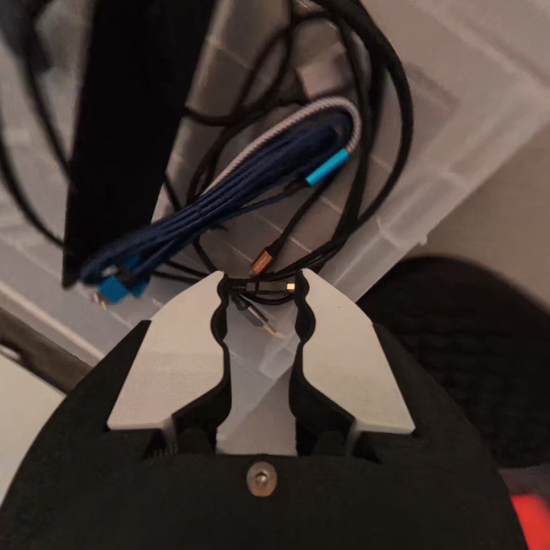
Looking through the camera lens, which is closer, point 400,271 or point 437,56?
point 437,56

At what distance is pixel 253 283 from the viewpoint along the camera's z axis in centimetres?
19.4

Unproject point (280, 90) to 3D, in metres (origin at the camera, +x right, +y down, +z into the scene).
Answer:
(0.002, -0.103, 0.158)

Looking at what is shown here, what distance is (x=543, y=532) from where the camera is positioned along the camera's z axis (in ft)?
2.002

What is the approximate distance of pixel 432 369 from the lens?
186 millimetres

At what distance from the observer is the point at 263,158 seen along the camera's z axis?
0.143m

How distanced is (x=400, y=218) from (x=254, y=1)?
0.135 meters

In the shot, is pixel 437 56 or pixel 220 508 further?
pixel 437 56

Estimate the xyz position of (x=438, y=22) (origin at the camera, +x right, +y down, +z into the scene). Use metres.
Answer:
(0.074, -0.114, 0.133)

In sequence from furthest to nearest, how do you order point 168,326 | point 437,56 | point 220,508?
point 437,56 → point 168,326 → point 220,508

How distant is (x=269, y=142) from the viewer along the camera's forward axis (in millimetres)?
142

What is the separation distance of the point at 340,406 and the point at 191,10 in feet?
0.575

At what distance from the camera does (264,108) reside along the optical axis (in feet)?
0.472

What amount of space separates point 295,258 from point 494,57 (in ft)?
0.435

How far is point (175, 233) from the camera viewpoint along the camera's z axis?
0.155m

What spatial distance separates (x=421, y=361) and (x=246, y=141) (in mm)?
188

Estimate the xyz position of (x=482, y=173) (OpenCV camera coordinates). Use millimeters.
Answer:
(80, -39, 111)

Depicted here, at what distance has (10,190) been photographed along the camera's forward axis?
104mm

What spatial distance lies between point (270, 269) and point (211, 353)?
134 mm

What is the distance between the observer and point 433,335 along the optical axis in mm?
176

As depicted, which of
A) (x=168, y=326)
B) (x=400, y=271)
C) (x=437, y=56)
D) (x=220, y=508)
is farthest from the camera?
(x=400, y=271)

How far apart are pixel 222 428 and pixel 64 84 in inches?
10.24

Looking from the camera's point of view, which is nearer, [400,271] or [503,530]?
[503,530]
